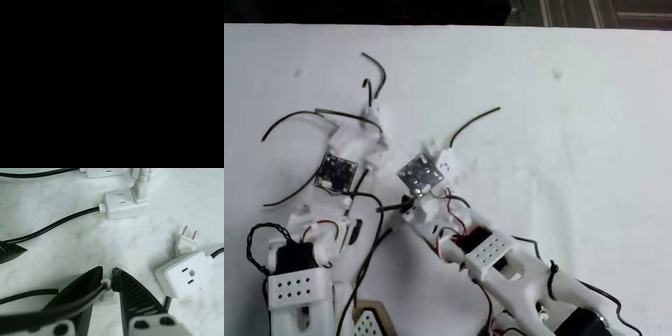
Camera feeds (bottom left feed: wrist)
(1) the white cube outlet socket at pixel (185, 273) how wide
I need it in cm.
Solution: Around 3.5 cm
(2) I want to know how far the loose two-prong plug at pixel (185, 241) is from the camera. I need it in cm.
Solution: Around 17.6 cm
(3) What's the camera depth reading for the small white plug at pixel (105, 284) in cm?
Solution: Around 12.1 cm
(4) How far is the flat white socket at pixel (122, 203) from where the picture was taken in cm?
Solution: Around 17.7 cm
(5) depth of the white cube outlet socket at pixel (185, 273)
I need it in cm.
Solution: Around 14.8 cm
